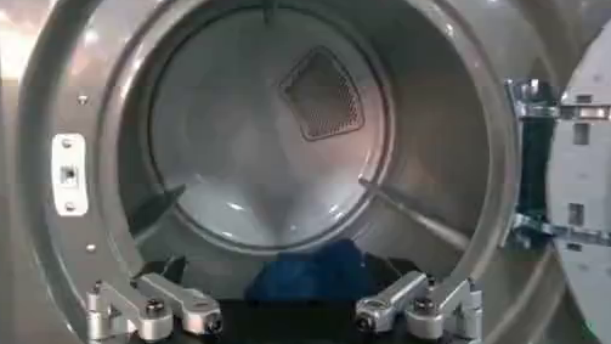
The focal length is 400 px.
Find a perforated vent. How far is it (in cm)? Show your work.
Location: (320, 94)
Edges: (303, 60), (340, 134)
Apparent size = sqrt((340 - 303)^2 + (134 - 60)^2) = 83 px
Physical size ≈ 3.1 cm
Depth = focal length * physical size / apparent size = 400 * 3.1 / 83 = 14.9 cm
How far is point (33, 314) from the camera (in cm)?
5.9
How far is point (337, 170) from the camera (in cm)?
15.3
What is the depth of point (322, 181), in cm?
15.4
